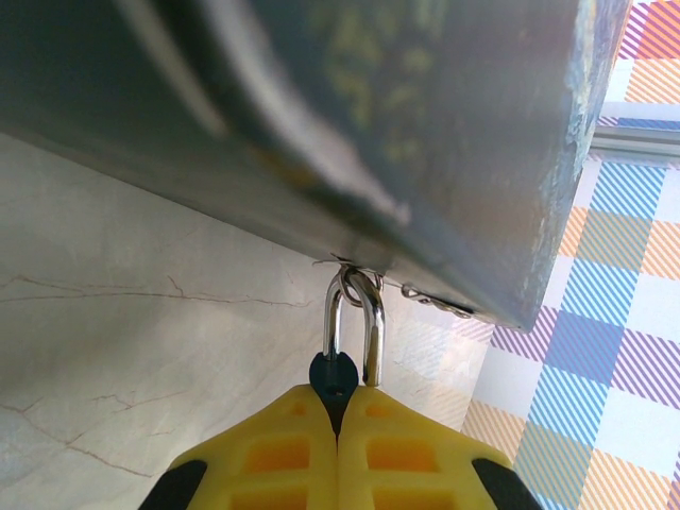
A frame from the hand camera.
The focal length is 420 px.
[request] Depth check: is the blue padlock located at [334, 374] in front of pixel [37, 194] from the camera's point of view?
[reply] No.
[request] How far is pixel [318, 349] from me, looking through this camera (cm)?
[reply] 17.3 centimeters.
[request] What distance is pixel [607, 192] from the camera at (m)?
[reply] 0.678 meters.
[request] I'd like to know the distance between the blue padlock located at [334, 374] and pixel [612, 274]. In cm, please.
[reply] 69.0 centimeters.
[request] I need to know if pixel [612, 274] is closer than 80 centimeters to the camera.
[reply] Yes.
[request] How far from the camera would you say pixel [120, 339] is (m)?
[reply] 0.093 meters.
